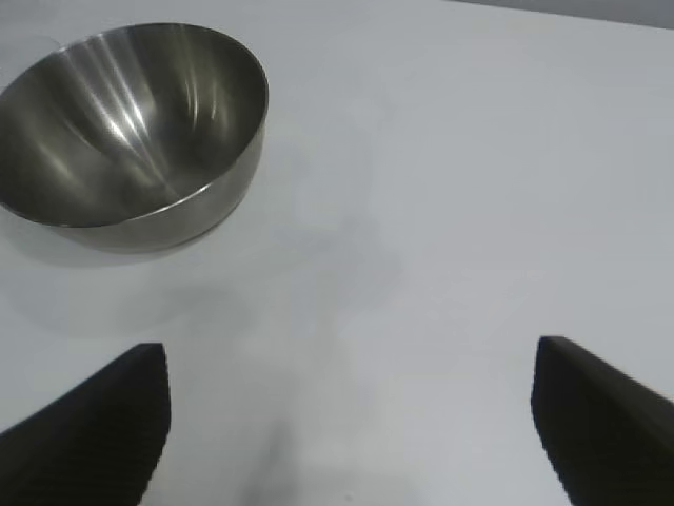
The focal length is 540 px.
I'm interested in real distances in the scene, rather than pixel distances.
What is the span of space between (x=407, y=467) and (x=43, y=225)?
0.916ft

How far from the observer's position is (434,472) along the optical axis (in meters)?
0.327

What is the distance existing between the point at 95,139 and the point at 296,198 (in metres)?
0.180

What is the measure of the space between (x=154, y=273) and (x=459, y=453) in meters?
0.256

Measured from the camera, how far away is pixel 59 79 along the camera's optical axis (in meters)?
0.445

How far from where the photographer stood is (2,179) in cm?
39.1

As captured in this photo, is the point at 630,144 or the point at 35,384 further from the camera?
the point at 630,144

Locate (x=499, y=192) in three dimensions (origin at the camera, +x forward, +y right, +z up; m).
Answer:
(0.460, 0.135, 0.041)

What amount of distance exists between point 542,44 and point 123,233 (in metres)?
0.470

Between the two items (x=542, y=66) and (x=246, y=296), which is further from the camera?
(x=542, y=66)

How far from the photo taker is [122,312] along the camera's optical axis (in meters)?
0.399

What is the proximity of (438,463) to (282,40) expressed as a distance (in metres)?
0.465

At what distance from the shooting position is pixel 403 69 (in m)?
0.566

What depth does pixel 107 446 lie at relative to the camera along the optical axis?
0.309 feet

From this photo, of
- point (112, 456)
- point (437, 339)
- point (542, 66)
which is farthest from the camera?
point (542, 66)

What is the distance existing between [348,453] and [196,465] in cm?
9.3

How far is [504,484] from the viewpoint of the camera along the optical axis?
0.322 meters

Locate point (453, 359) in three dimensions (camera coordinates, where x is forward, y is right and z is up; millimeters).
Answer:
(370, 77, -81)

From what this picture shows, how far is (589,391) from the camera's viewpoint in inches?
3.84

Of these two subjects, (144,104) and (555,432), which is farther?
(144,104)

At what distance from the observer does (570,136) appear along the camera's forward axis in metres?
0.499

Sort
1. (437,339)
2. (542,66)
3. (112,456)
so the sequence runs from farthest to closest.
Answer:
(542,66), (437,339), (112,456)

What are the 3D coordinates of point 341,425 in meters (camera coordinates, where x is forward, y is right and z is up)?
(0.345, 0.000, -0.117)
